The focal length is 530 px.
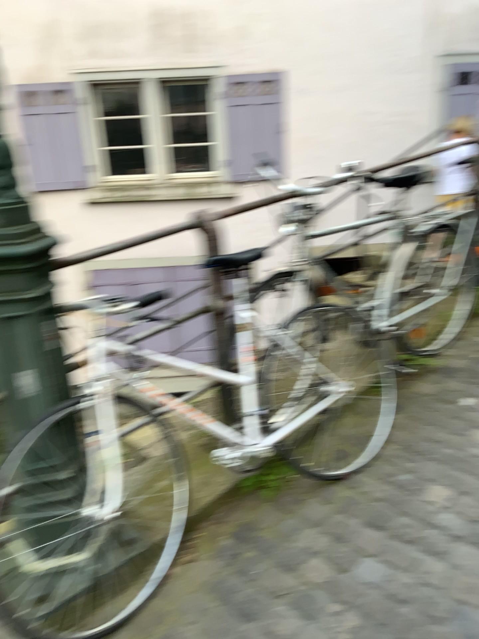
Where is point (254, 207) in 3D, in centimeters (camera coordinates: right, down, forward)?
(5, -41, 199)

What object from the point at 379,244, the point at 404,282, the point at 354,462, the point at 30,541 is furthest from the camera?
the point at 404,282

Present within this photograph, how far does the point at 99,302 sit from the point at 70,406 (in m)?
0.33

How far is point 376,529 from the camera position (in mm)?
1790

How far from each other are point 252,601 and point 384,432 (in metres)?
0.96

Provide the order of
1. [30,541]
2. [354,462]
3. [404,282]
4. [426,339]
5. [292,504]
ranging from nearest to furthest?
[30,541], [292,504], [354,462], [404,282], [426,339]

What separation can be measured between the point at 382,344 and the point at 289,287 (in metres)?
0.91

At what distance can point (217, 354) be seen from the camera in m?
1.98

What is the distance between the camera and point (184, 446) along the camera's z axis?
2.18 m

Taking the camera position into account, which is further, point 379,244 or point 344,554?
point 379,244

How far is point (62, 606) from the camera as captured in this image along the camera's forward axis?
153 cm

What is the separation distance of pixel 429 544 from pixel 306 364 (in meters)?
0.72

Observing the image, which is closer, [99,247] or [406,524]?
[99,247]

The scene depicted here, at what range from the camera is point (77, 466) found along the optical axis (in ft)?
5.13

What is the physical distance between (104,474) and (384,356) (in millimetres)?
1710

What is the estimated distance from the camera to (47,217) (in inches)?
58.9

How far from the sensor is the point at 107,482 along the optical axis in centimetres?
158

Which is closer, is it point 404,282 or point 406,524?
point 406,524

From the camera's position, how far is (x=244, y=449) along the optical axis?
5.90 ft

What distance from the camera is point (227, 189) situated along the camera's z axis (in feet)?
6.45

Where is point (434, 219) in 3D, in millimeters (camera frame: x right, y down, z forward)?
(995, -503, 2719)

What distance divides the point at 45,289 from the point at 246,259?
2.45ft

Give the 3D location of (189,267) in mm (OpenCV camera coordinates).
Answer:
(-153, -152, 1596)
